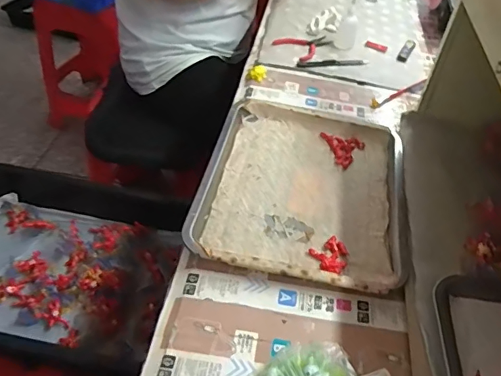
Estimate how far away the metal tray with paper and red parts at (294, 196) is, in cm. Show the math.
Edges: (186, 215), (405, 260)
Real size across the view ≈ 30.1 cm
Size in the image = sqrt((405 - 186)^2 + (260 - 215)^2) = 224 px
Focal length ≈ 470 px
Depth = focal length * real size / size in the image = 470 * 30.1 / 224 = 63.2 cm
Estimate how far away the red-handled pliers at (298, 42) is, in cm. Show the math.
Edges: (271, 45), (332, 42)
Real size across the view ≈ 11.8 cm
Size in the image = sqrt((332 - 271)^2 + (45 - 42)^2) = 61 px
Depth = focal length * real size / size in the image = 470 * 11.8 / 61 = 90.9 cm
